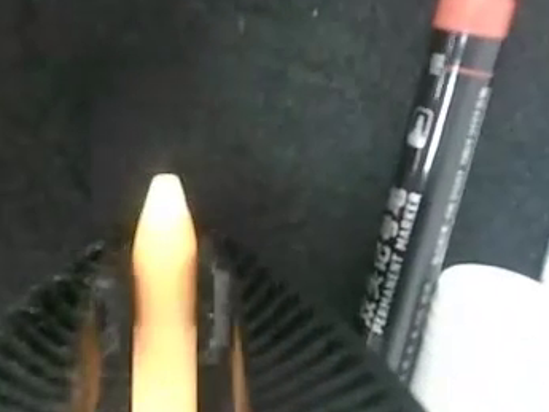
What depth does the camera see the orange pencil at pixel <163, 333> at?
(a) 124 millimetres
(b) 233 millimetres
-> (a) 124 millimetres
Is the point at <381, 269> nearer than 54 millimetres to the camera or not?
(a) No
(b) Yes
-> (a) No
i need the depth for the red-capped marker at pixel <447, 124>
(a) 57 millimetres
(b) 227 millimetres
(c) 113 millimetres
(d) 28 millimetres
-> (c) 113 millimetres
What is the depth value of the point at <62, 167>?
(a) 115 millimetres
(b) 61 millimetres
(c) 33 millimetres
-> (a) 115 millimetres
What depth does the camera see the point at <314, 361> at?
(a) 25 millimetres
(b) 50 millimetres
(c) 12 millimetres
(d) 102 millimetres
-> (d) 102 millimetres
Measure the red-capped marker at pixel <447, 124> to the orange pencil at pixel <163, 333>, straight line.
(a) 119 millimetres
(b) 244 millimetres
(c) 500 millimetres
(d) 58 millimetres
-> (d) 58 millimetres
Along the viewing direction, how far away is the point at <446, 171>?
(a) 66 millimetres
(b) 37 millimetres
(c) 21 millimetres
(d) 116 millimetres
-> (d) 116 millimetres
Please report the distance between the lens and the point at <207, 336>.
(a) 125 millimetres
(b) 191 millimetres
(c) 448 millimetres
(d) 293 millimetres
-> (a) 125 millimetres
